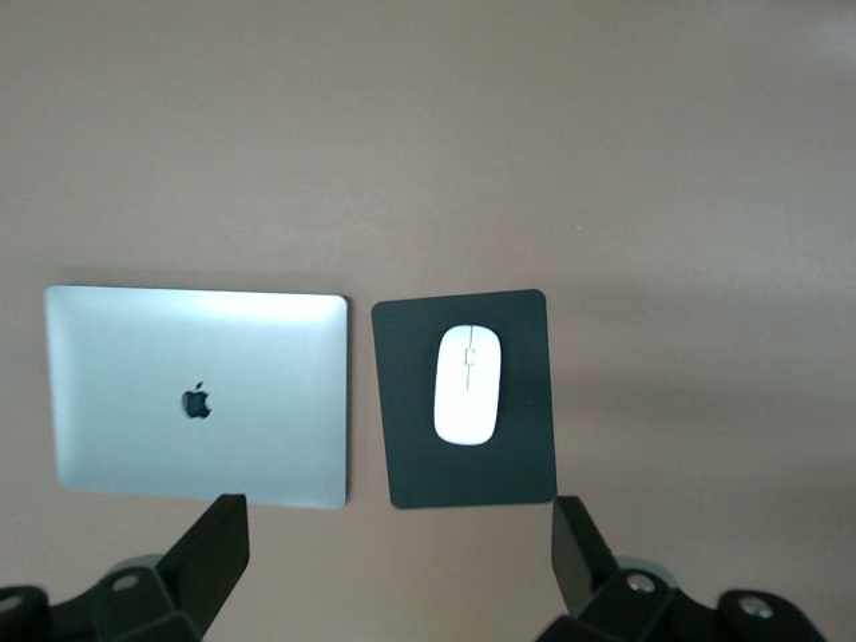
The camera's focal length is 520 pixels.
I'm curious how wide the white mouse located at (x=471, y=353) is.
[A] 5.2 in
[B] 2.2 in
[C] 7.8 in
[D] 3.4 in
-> B
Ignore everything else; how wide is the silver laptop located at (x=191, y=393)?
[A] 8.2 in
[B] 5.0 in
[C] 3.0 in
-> A
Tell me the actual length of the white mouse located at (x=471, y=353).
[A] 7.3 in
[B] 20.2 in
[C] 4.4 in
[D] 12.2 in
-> C
